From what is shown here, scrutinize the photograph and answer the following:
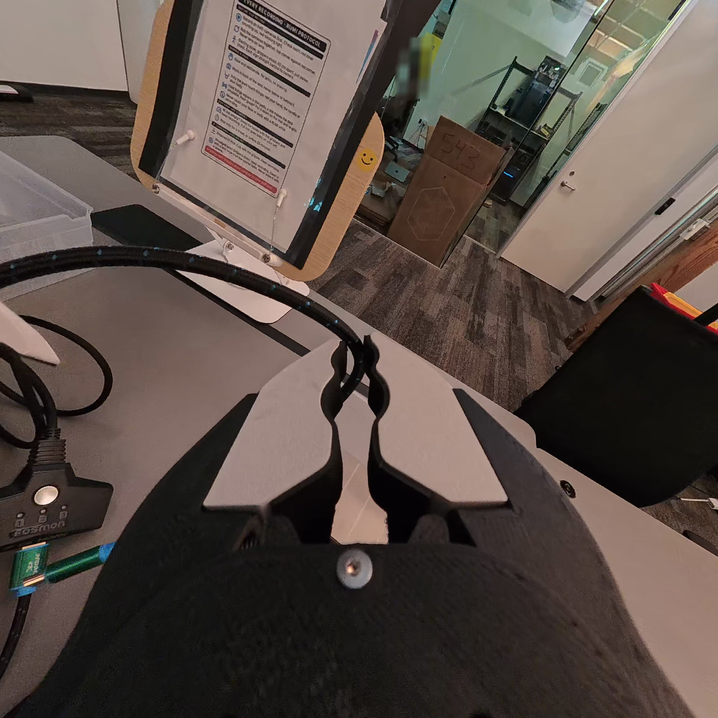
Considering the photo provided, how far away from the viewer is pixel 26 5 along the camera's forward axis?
193.2 cm

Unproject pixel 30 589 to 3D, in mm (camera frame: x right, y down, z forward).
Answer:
(-256, 180, 235)

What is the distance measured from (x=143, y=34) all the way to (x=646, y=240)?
15.809 feet

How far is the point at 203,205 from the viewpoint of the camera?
0.437 metres

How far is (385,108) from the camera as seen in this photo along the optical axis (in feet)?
14.458

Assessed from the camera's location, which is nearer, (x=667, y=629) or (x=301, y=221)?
(x=301, y=221)

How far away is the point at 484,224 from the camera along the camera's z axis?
439.1cm

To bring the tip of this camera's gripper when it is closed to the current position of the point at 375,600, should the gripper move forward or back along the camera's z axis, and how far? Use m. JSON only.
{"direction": "back", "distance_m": 0.098}

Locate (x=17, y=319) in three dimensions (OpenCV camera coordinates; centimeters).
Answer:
(-23.5, -2.7, 20.7)

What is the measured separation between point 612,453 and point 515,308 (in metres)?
2.365

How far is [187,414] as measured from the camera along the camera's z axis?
1.267ft

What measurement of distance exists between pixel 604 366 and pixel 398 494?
804mm

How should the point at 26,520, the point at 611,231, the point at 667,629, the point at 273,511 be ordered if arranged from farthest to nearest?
the point at 611,231, the point at 667,629, the point at 26,520, the point at 273,511

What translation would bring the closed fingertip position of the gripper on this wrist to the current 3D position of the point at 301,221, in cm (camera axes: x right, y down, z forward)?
(-7.8, -18.3, 27.1)

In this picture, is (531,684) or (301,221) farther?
(301,221)

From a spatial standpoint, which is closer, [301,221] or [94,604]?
[94,604]

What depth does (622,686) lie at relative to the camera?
39mm

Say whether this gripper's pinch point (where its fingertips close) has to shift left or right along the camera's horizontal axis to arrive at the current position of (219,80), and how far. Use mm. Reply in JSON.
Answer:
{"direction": "left", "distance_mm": 176}

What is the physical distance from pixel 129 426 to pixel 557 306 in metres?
3.842

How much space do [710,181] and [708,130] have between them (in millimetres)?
414

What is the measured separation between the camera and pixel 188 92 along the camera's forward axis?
15.68 inches

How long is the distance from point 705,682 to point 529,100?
6626 millimetres

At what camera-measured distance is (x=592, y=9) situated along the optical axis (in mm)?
3601

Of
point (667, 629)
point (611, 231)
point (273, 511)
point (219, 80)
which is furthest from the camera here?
point (611, 231)

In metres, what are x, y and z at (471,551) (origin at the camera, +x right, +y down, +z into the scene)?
(0.019, 0.033, 0.052)

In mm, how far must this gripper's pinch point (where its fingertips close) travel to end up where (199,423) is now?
326

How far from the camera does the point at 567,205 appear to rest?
10.400ft
